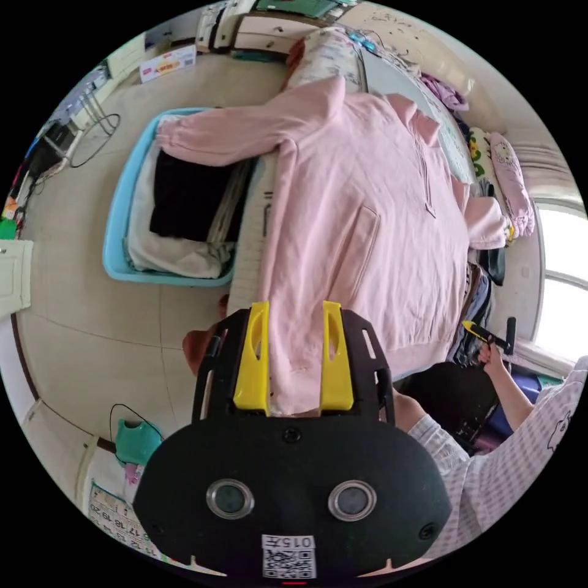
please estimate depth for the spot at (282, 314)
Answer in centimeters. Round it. 20 cm
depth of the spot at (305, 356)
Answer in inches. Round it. 8 in
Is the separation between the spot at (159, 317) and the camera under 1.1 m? yes
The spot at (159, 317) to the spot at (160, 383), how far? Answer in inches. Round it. 11 in
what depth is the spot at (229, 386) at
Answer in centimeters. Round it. 7 cm
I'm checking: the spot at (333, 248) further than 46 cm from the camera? no
